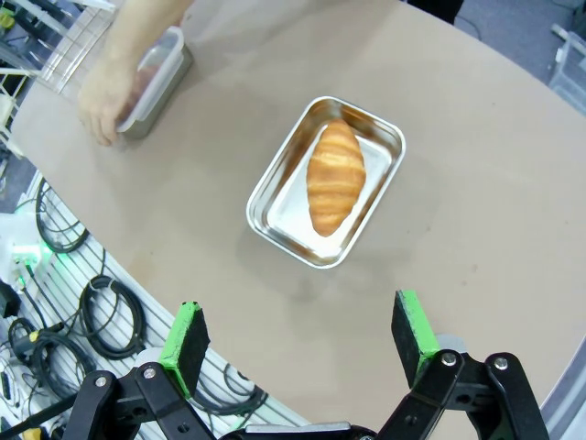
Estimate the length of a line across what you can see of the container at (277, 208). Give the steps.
Actual span ≈ 13.8 cm
Edge pixels: (278, 151), (374, 209)
Apparent span = √((374 - 278)² + (209 - 151)²) = 112 px
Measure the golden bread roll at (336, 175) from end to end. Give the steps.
Actual span ≈ 13.5 cm
Edge pixels: (336, 120), (336, 230)
Apparent span = 230 - 120 = 110 px
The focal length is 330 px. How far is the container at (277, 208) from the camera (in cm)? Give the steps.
Distance from the camera = focal length · actual span / apparent span = 330 · 13.8 / 112 = 40.7 cm
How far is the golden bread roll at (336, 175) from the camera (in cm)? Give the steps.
Distance from the camera = focal length · actual span / apparent span = 330 · 13.5 / 110 = 40.5 cm
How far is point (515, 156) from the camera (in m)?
0.377
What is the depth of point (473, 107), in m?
0.394
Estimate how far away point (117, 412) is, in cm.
8.4
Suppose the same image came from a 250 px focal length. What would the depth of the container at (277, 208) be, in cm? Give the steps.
Distance from the camera = focal length · actual span / apparent span = 250 · 13.8 / 112 = 30.8 cm
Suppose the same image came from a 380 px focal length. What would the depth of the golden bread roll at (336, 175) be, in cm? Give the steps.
Distance from the camera = focal length · actual span / apparent span = 380 · 13.5 / 110 = 46.6 cm
